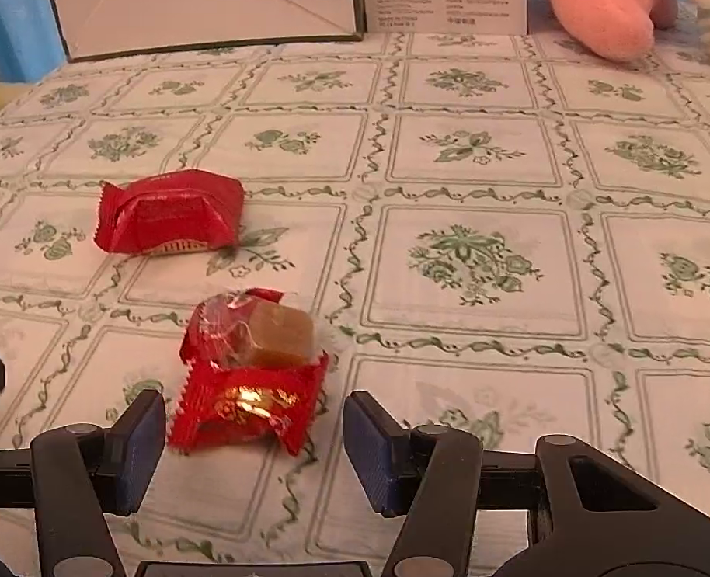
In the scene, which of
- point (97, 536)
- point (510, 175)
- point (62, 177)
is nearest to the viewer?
point (97, 536)

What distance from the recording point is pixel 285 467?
0.171m

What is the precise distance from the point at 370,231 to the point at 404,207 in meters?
0.022

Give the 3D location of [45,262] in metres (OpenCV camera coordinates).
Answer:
(-0.148, -0.012, 0.252)

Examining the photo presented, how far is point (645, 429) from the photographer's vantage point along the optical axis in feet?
0.560

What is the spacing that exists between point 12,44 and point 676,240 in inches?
50.99

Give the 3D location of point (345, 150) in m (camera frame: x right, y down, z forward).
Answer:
(-0.004, -0.072, 0.301)

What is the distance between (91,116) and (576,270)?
32.5 centimetres

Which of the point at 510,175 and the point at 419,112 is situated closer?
the point at 510,175

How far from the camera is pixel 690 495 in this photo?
0.496ft

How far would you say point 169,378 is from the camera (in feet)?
0.650

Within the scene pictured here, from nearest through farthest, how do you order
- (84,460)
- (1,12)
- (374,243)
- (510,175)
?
1. (84,460)
2. (374,243)
3. (510,175)
4. (1,12)

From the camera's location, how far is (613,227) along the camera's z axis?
0.244 m

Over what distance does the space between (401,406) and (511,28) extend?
1.187 feet

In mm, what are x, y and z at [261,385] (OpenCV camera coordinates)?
(-28, 29, 173)

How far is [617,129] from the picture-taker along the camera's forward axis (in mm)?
306

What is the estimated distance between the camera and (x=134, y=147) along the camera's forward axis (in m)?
0.320

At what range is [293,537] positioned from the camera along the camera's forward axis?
0.505ft

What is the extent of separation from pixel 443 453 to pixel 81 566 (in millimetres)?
57

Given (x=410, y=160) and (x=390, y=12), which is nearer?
(x=410, y=160)

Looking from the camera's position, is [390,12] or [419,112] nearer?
[419,112]

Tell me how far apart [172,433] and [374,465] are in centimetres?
9.1

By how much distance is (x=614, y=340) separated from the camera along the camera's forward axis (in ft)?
0.653
